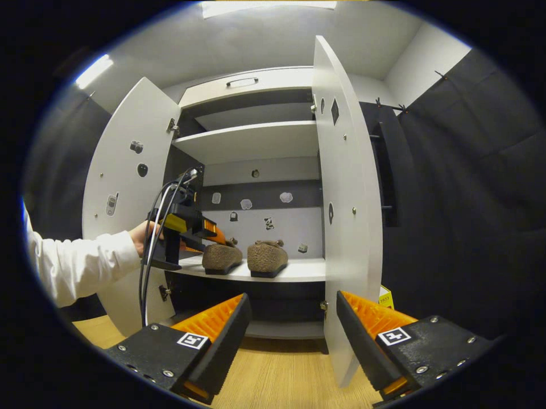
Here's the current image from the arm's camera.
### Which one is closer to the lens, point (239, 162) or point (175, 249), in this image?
That's point (175, 249).

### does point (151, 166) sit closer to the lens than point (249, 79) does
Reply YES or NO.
YES

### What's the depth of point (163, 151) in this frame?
I'd estimate 0.516 m.

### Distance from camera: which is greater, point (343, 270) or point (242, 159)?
Point (242, 159).

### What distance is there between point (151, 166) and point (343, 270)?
I get 0.589 m.

